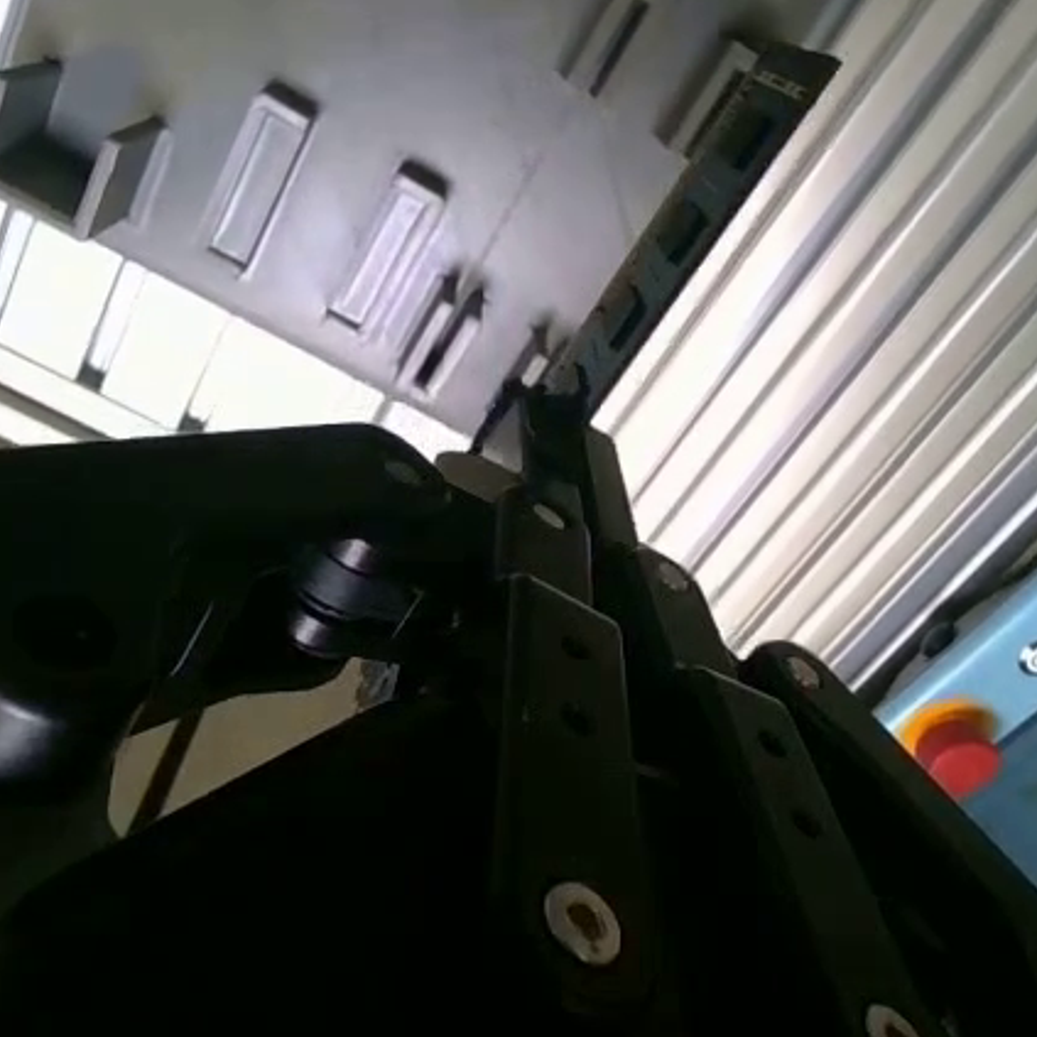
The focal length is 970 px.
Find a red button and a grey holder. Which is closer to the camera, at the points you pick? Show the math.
Red button: pixel (954, 748), depth ~ 36.6 cm
Grey holder: pixel (84, 189), depth ~ 29.9 cm
Depths: 29.9 < 36.6
Closer: grey holder
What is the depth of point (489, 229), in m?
0.321
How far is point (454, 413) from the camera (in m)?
0.351
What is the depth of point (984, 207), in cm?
32.6
